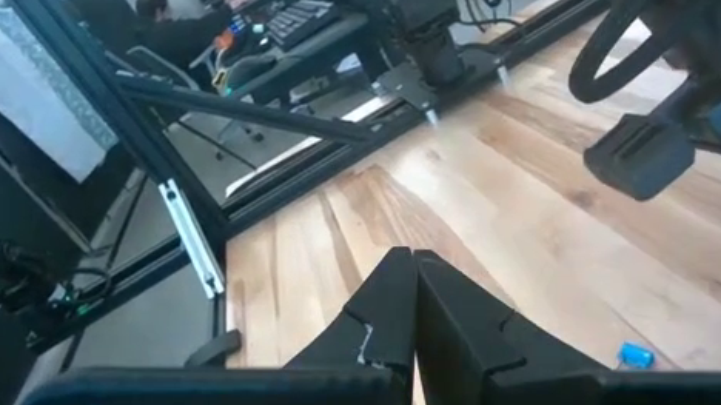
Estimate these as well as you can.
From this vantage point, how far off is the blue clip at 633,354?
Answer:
around 0.273 meters
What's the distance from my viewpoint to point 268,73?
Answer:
around 1.058 meters
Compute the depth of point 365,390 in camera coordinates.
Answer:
around 0.035 meters
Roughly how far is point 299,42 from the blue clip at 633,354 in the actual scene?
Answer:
around 0.999 meters
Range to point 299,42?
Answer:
around 1.119 meters
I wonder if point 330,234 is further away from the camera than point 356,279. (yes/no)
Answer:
yes
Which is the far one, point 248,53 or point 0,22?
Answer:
point 0,22
